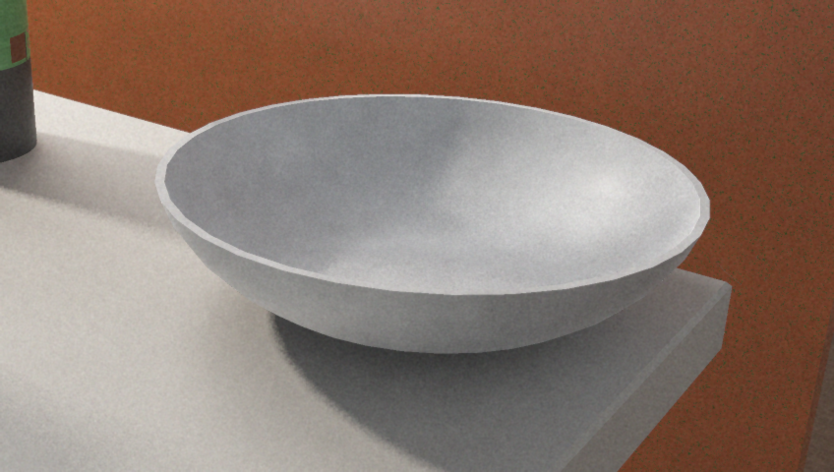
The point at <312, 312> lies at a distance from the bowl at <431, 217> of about 14 cm.
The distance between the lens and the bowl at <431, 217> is 47 cm.
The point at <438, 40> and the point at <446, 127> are 19 cm apart.
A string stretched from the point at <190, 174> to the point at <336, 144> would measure 8 cm.
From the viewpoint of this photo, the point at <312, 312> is 34 cm away.
